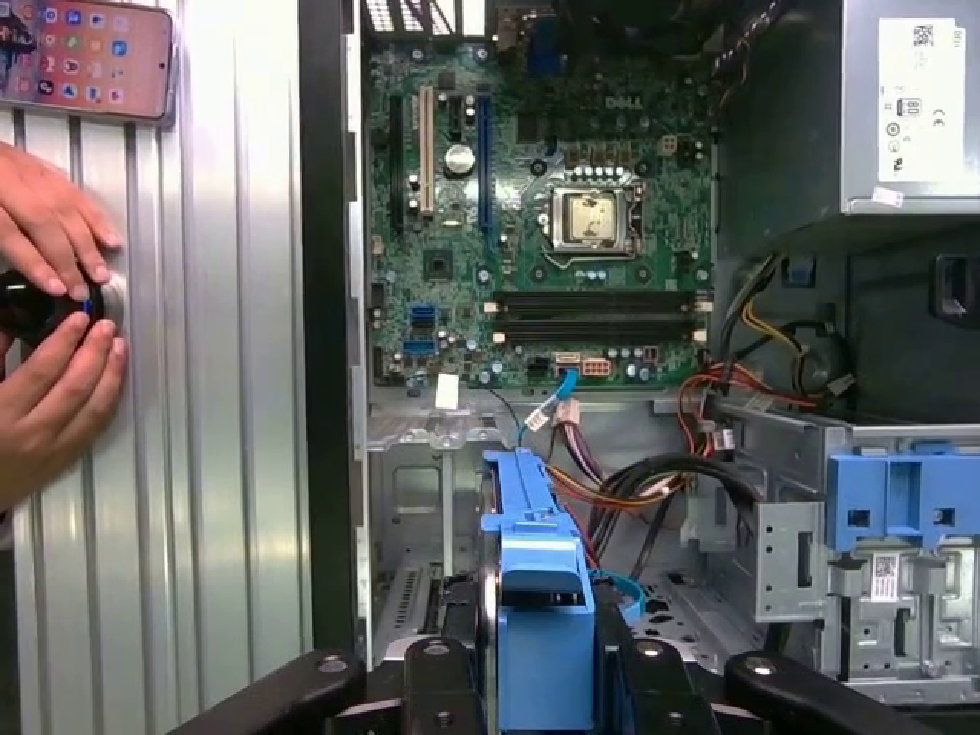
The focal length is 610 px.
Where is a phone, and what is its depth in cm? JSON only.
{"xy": [89, 57], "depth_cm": 41.7}
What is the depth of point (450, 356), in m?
0.430
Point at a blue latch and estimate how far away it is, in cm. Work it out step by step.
Pixel: (545, 611)
Edges: (499, 594), (589, 586)
Size in the image = sqrt((589 - 499)**2 + (594 - 586)**2) = 90 px
Physical size ~ 1.9 cm
Distance = focal length * physical size / size in the image = 610 * 1.9 / 90 = 12.9 cm
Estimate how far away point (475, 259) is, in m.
0.427
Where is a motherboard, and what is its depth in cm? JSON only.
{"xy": [539, 215], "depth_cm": 42.6}
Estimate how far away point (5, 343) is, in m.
0.396
